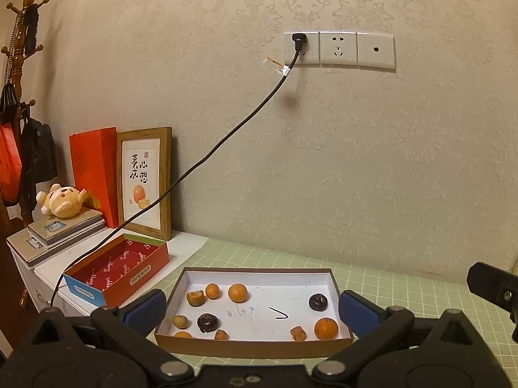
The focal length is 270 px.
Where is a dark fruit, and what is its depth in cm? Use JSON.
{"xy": [207, 322], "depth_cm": 44.6}
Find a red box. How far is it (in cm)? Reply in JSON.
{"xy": [118, 261], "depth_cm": 66.6}
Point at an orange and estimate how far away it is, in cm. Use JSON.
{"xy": [326, 329], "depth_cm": 41.4}
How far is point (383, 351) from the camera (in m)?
0.068
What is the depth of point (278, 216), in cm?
70.4
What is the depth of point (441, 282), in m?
0.542
